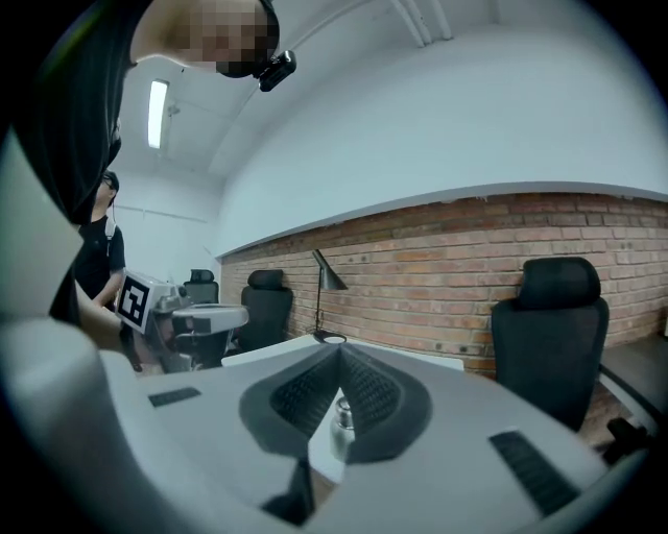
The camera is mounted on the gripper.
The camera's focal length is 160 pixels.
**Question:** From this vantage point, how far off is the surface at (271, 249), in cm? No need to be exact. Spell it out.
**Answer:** one hundred forty-eight centimetres

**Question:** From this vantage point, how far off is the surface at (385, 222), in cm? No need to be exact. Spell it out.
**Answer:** eighty centimetres

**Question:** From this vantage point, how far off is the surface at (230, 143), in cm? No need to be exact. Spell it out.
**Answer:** two hundred four centimetres

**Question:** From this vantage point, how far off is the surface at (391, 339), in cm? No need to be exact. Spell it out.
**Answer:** seventy-two centimetres

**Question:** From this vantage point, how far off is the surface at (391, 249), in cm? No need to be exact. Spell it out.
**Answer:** seventy-seven centimetres

